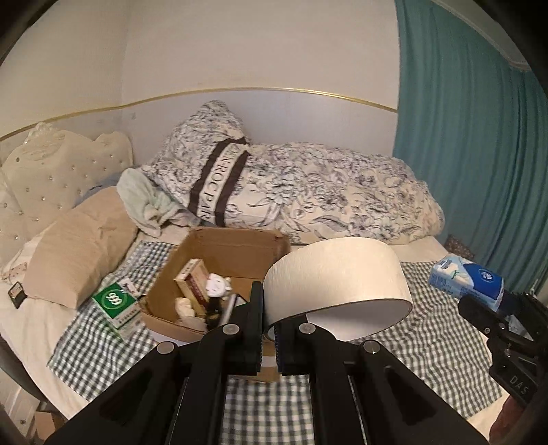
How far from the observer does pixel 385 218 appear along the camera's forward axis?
0.67m

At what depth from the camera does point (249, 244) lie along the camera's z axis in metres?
0.49

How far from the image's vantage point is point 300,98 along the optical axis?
109.8 centimetres

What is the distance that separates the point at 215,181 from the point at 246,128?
801 millimetres

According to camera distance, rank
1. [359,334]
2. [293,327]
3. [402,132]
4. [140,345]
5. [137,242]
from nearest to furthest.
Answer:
[293,327], [359,334], [140,345], [137,242], [402,132]

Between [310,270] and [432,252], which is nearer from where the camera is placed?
[310,270]

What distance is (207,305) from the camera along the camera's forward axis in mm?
427

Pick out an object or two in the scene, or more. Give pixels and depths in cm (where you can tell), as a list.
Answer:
- checked cloth [442, 346]
- open cardboard box [236, 245]: 49.2 cm
- beige cushion [79, 253]
- wide white tape roll [337, 277]: 7.8 cm
- floral duvet [325, 199]: 67.2 cm

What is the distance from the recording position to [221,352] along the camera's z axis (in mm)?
64

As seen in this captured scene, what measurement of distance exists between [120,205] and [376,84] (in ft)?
5.05

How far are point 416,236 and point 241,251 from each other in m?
0.69

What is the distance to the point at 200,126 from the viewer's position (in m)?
0.83

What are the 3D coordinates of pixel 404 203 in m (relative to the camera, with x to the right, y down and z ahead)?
(0.559, -0.126, 0.711)

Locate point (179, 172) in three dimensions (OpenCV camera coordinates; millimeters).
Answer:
(-302, -220, 679)

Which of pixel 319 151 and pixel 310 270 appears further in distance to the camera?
pixel 319 151

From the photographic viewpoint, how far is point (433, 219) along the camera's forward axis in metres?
0.70

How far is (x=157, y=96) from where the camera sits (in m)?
1.17

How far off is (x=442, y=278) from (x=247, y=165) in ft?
2.14
